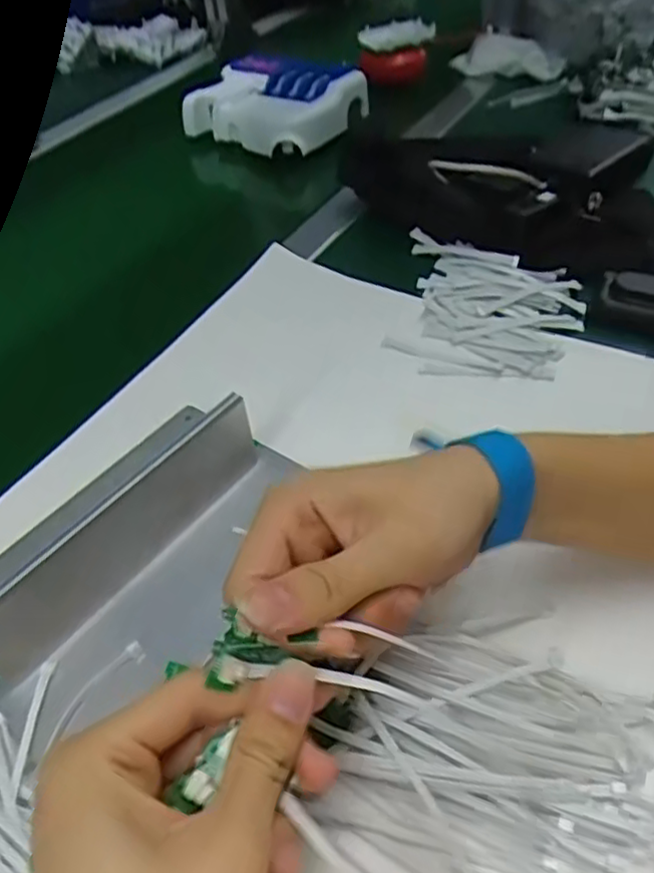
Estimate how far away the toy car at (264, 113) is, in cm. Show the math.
Edge pixels: (183, 97), (367, 115)
Real size ≈ 21.1 cm
Size in the image = sqrt((367 - 183)^2 + (115 - 97)^2) = 185 px
Focal length ≈ 670 px
Distance = focal length * real size / size in the image = 670 * 21.1 / 185 = 76.4 cm
